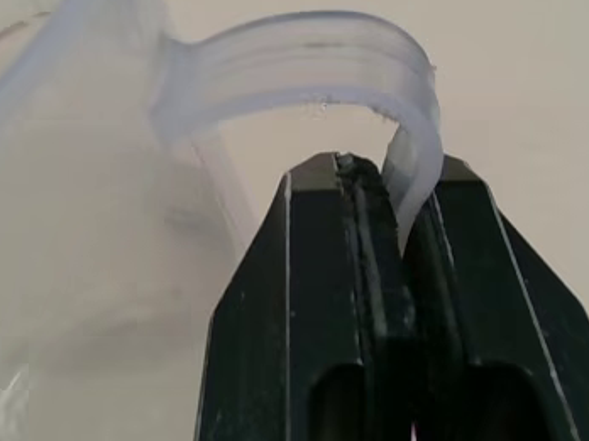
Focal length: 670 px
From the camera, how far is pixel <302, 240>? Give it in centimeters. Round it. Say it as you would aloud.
seven centimetres
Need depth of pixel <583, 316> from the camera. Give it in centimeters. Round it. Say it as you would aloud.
six centimetres
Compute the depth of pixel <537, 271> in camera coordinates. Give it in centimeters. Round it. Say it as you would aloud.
six centimetres
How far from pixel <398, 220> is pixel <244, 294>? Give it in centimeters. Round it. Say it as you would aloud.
two centimetres
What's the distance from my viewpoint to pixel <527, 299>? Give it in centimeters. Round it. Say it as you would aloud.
six centimetres
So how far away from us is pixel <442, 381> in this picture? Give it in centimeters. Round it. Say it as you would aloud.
six centimetres
